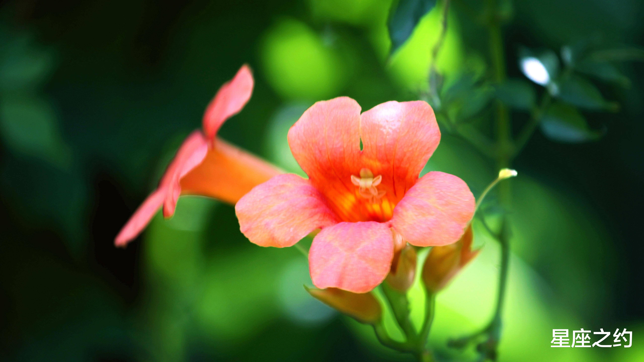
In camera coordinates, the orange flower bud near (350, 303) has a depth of 18.7 cm.
